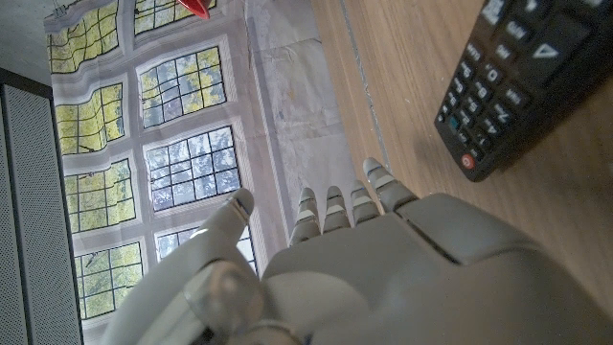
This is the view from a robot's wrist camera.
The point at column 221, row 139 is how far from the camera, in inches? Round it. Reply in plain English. The depth of the point at column 221, row 139 is 23 inches.
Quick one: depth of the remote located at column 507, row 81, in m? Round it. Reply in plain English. The remote located at column 507, row 81 has a depth from the camera of 0.08 metres.
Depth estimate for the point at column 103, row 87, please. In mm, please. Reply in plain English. The camera sees the point at column 103, row 87 at a depth of 674 millimetres.
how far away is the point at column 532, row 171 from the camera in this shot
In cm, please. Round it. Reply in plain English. The camera sees the point at column 532, row 171 at a depth of 10 centimetres.
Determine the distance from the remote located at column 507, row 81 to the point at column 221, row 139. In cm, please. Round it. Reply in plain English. The distance from the remote located at column 507, row 81 to the point at column 221, row 139 is 59 centimetres.
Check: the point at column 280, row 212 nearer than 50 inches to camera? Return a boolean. true
